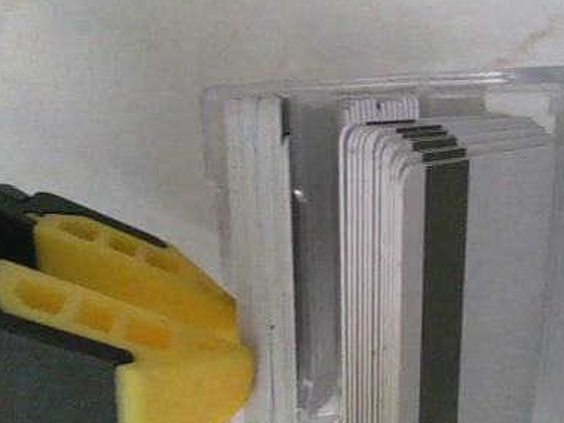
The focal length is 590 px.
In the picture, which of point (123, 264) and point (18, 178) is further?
point (18, 178)

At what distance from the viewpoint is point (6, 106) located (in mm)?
286

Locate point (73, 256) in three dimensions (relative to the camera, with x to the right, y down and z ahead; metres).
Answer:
(-0.054, 0.012, 0.154)

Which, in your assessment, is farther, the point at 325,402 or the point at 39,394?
the point at 325,402

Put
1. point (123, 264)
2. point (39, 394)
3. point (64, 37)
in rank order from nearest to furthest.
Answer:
1. point (39, 394)
2. point (123, 264)
3. point (64, 37)

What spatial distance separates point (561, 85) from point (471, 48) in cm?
2.6

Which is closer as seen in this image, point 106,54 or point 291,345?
point 291,345

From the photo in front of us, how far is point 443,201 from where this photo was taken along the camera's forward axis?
93 millimetres

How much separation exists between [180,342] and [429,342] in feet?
0.190

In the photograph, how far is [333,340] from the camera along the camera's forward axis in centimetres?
13.6

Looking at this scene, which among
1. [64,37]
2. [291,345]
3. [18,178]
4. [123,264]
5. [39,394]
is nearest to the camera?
[39,394]

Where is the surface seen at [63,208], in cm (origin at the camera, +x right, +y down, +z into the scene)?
(-6.1, 0.0, 16.8)

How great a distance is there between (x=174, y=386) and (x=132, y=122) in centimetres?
14.1

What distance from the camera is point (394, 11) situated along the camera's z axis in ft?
0.547

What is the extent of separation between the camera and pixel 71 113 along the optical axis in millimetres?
259

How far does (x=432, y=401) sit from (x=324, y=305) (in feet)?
0.121

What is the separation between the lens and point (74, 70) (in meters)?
0.252

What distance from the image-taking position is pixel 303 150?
12.7cm

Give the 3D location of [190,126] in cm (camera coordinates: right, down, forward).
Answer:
(-3.3, -3.0, 21.9)

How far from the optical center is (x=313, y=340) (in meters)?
0.135

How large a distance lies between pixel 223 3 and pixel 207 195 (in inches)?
2.59

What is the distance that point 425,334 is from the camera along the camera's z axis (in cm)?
10.0

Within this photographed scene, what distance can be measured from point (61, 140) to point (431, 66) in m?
0.172
